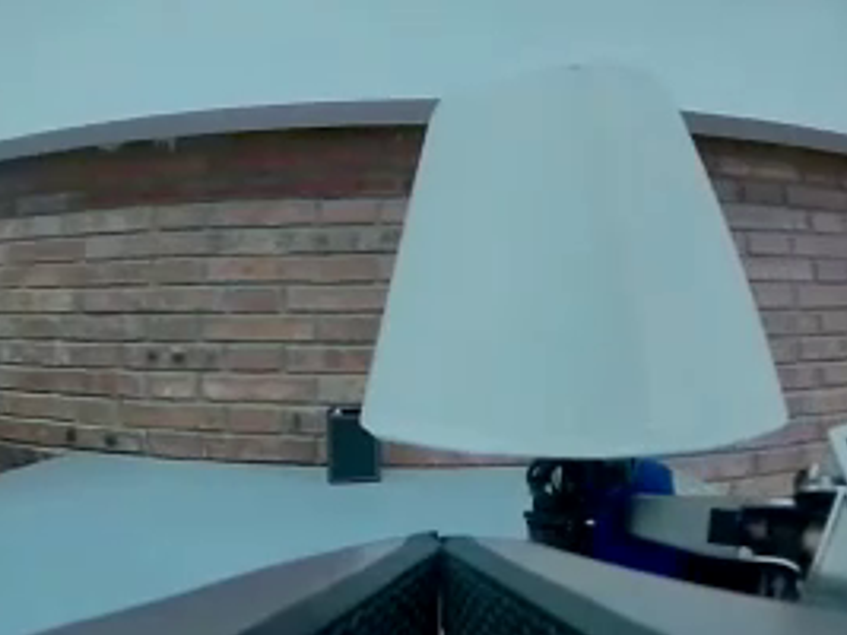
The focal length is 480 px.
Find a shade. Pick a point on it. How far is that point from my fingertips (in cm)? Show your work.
Where the fingertips would meet: pixel (473, 514), depth ≈ 11.0 cm
Shade: pixel (572, 306), depth ≈ 17.9 cm
Forward = object depth − fingertip depth = 17.9 − 11.0 = 6.9 cm
Right of the fingertips ≈ 4.2 cm
Down from the fingertips ≈ -4.9 cm
Distance = √(forward² + right² + down²) = √(6.9² + 4.2² + (-4.9)²) = 9.4 cm
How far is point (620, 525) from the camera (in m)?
0.272
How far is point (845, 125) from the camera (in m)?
0.858
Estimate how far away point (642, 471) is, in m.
0.287
